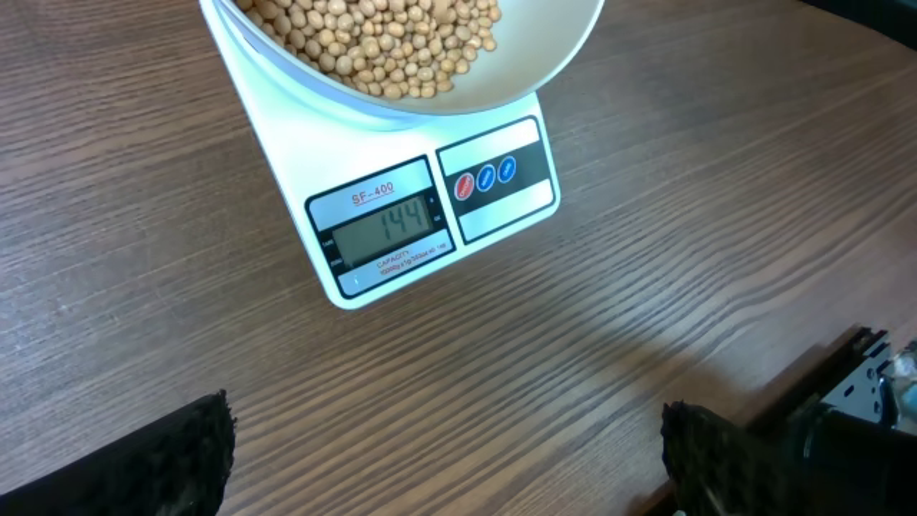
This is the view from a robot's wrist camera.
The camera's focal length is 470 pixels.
Query: Could you work out how the display at pixel (380, 231) must move to reach the scale at pixel (411, 188), in terms of the camera's left/right, up/down and forward/back? Give it in millimetres.
Result: Right: 16 mm, then up: 23 mm, then forward: 3 mm.
Query: Does the display come in narrower than 32 mm?
Result: Yes.
